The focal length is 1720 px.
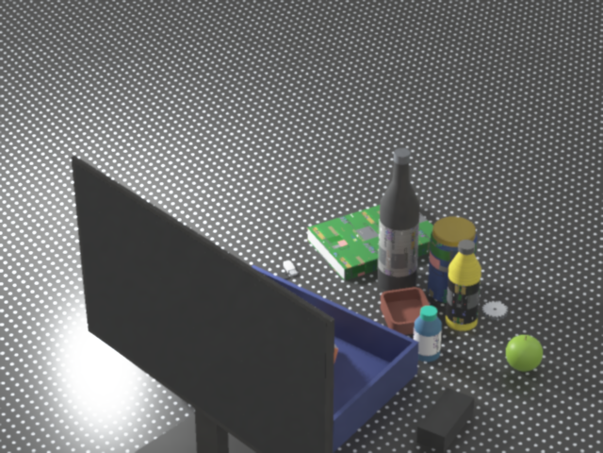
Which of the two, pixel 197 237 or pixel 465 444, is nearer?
pixel 197 237

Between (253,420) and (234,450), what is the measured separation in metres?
0.233

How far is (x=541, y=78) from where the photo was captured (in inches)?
156.33

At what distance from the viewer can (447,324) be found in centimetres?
324.8

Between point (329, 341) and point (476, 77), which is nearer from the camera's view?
point (329, 341)

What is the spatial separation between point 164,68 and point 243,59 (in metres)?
0.188

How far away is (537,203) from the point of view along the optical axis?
3568 millimetres

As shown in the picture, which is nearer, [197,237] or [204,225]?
[197,237]

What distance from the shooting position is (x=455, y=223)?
10.671ft

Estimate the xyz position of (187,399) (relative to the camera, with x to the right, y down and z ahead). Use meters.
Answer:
(-0.190, 0.289, 2.868)

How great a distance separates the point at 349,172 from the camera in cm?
366.2

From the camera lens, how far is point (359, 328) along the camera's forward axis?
3160mm

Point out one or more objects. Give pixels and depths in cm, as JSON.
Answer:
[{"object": "bottle", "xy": [428, 334], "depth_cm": 312.2}]

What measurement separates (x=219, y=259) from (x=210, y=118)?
125.9cm

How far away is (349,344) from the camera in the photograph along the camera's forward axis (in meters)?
3.194

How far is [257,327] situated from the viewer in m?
2.614

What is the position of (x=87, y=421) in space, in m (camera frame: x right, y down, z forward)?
(-0.379, 0.344, 3.031)

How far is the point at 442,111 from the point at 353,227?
0.526m
